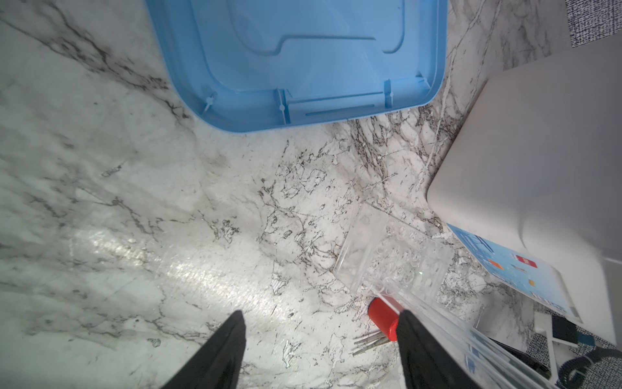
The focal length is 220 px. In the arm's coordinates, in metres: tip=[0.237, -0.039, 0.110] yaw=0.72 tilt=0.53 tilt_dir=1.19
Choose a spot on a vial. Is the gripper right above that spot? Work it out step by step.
Vial: at (381, 316)
Spot straight below the gripper: (259, 236)
Offset right in the picture ≈ 0.126 m
Offset up in the picture ≈ -0.108 m
Picture right, in the arm's axes = (cos(yaw), sin(yaw)) = (cos(0.72), sin(0.72)) = (0.752, 0.659)
Picture up, in the arm's axes = (-sin(yaw), cos(yaw)) = (-0.659, 0.752)
Move = offset right * picture right + offset up * picture up = 0.126 * (0.752, 0.659) + (-0.108) * (-0.659, 0.752) = (0.166, 0.002) m
Goal = tip + move = (0.237, -0.039) + (0.166, 0.002) = (0.403, -0.037) m
Length of the move = sqrt(0.166^2 + 0.002^2) = 0.166 m
Lined up (within 0.02 m)? 0.166 >= 0.02, so no
